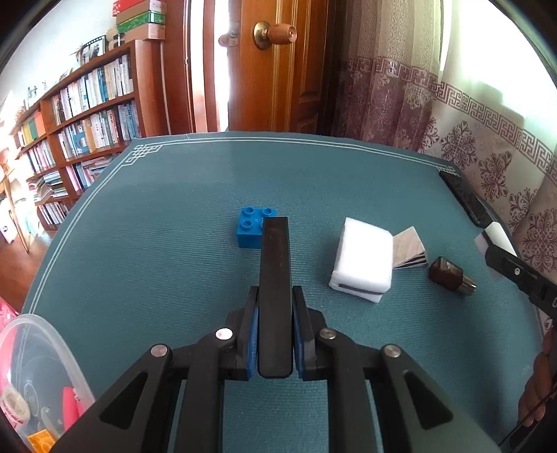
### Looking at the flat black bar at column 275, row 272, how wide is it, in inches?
about 0.6 in

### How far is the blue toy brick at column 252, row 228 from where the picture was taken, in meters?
about 0.176 m

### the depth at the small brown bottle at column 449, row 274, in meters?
about 0.152 m

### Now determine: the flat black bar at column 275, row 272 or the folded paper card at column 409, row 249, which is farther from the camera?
the folded paper card

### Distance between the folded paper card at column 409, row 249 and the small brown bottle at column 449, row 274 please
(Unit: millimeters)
about 53 mm

